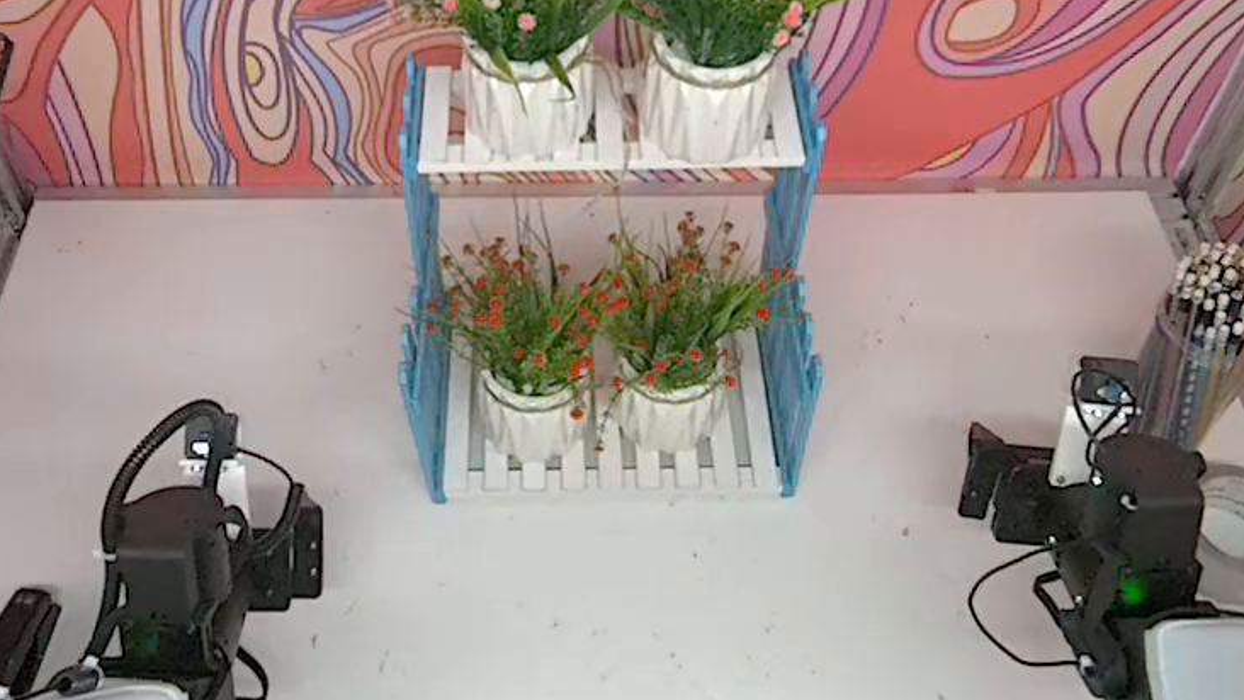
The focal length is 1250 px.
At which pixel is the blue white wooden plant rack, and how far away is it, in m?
(624, 315), 0.928 m
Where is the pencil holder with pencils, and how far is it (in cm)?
(1226, 301), 90.0 cm
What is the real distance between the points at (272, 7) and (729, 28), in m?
0.499
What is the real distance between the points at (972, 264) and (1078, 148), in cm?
15.6
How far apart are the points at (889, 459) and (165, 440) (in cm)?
56.4
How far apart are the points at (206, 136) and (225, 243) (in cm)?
10.6
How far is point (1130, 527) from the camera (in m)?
0.733
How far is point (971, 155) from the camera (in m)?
1.254
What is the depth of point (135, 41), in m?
1.131
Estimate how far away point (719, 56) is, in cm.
81.5
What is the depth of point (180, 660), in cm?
72.5
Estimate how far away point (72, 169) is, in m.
1.245
